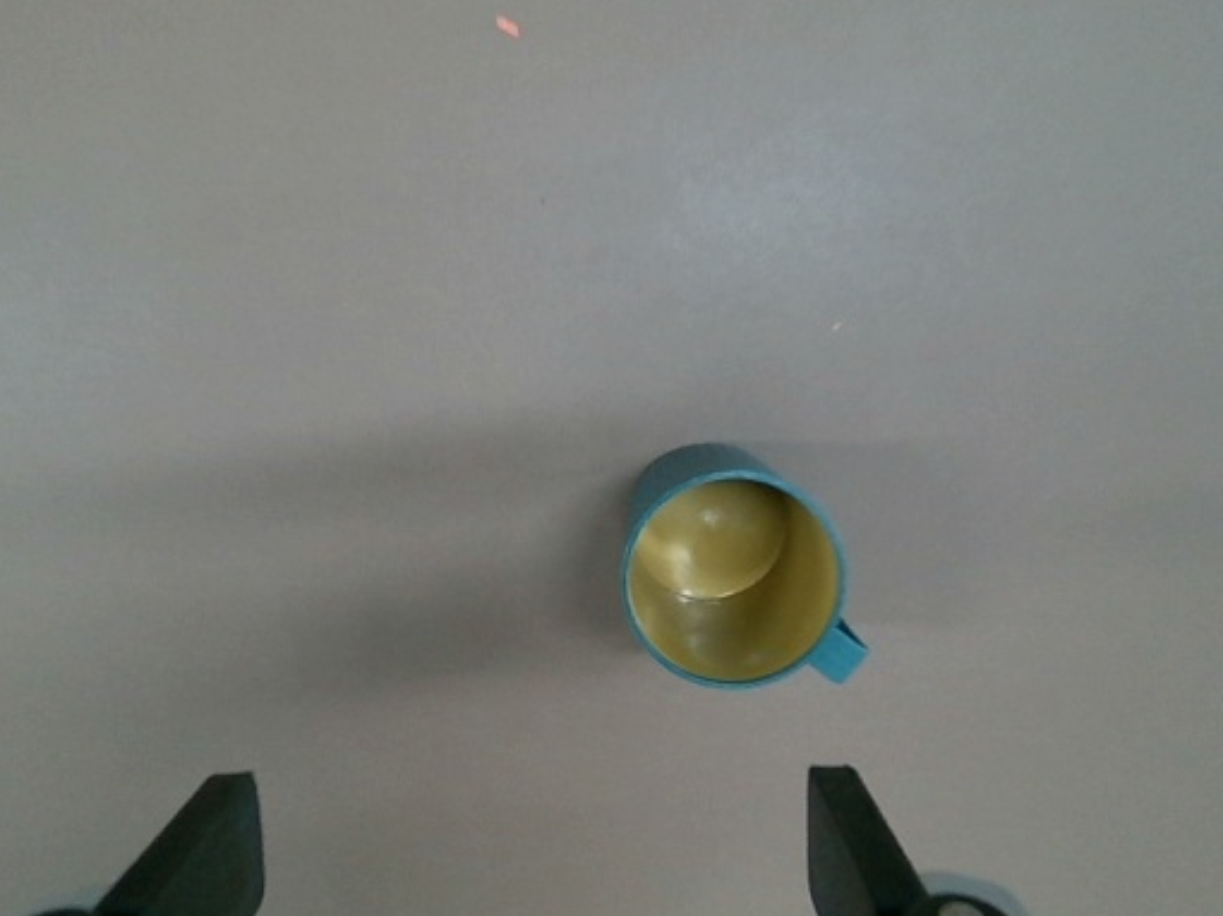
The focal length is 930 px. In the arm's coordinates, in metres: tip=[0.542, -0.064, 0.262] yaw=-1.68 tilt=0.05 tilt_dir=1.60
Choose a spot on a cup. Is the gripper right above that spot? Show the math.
Cup: pixel (737, 552)
Spot straight below the gripper: (595, 505)
Gap right in the picture: about 0.065 m
Gap up in the picture: about -0.022 m
Picture right, in the arm's axes = (cos(yaw), sin(yaw)) = (cos(-1.68), sin(-1.68)) = (-0.109, -0.994)
Picture up, in the arm's axes = (-sin(yaw), cos(yaw)) = (0.994, -0.109)
Move = gap right * picture right + gap up * picture up = 0.065 * (-0.109, -0.994) + (-0.022) * (0.994, -0.109) = (-0.029, -0.062) m
Goal = tip + move = (0.542, -0.064) + (-0.029, -0.062) = (0.513, -0.126) m
Length of the move = sqrt((-0.029)^2 + (-0.062)^2) = 0.068 m
Lined up (within 0.02 m)? 0.068 >= 0.02, so no
